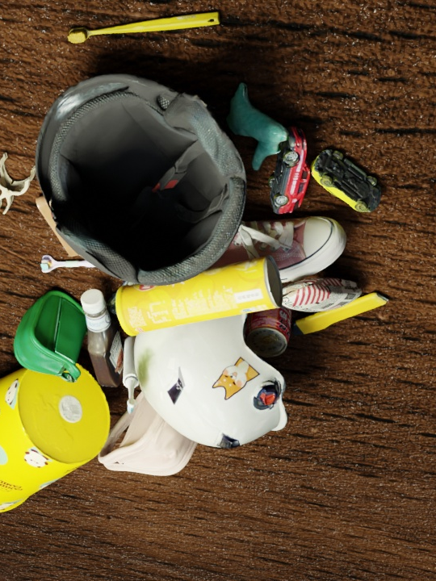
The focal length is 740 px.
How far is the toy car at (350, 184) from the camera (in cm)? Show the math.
Edges: (316, 157), (379, 204)
Physical span parallel to the image plane ≈ 10.3 cm
Span in pixels = √((379 - 316)² + (204 - 157)²) = 79 px
Distance = focal length · physical span / span in pixels = 740 · 10.3 / 79 = 96.5 cm
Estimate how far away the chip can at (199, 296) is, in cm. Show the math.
Edges: (116, 314), (281, 281)
Physical span parallel to the image plane ≈ 22.2 cm
Span in pixels = √((281 - 116)² + (314 - 281)²) = 168 px
Distance = focal length · physical span / span in pixels = 740 · 22.2 / 168 = 97.8 cm
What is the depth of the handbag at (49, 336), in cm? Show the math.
Edges: (51, 290), (51, 374)
Physical span parallel to the image plane ≈ 13.8 cm
Span in pixels = 374 - 290 = 84 px
Distance = focal length · physical span / span in pixels = 740 · 13.8 / 84 = 121.6 cm
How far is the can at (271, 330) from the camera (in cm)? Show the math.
Edges: (268, 309), (268, 358)
Physical span parallel to the image plane ≈ 7.2 cm
Span in pixels = 358 - 309 = 49 px
Distance = focal length · physical span / span in pixels = 740 · 7.2 / 49 = 108.7 cm
